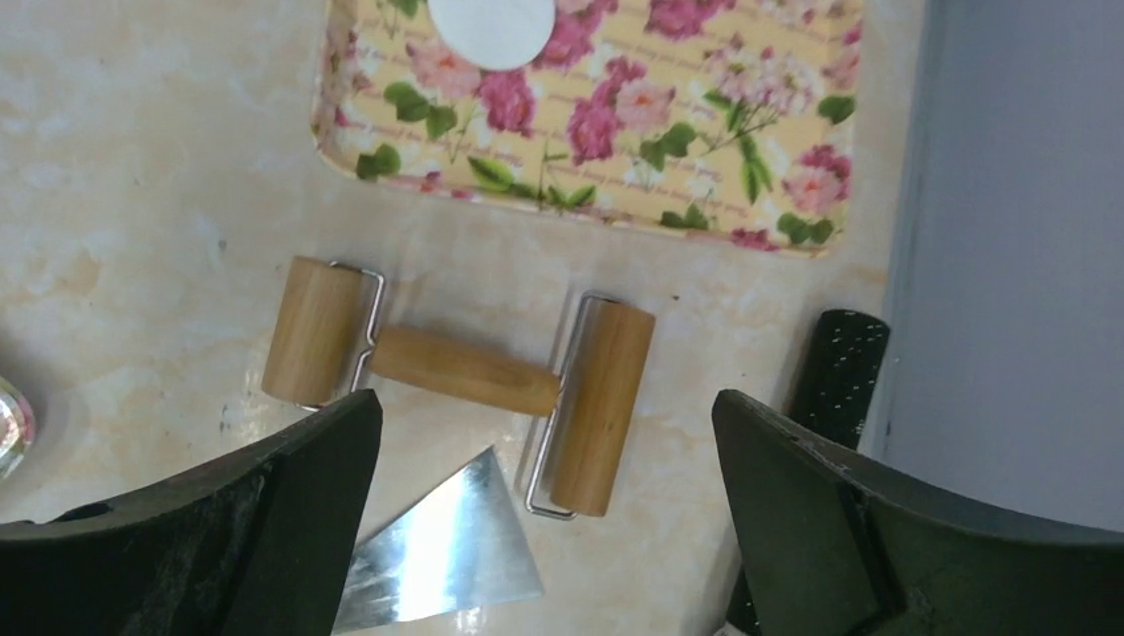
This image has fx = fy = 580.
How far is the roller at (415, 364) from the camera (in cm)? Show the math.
Physical size: about 17.0 cm
Endpoints: (275, 328), (629, 420)
Size in the image = sqrt((629 - 275)^2 + (420 - 328)^2) = 366 px
Distance = focal length * physical size / size in the image = 580 * 17.0 / 366 = 26.9 cm
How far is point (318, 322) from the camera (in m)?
0.25
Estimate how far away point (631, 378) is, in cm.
28.8
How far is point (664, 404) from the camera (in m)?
0.32
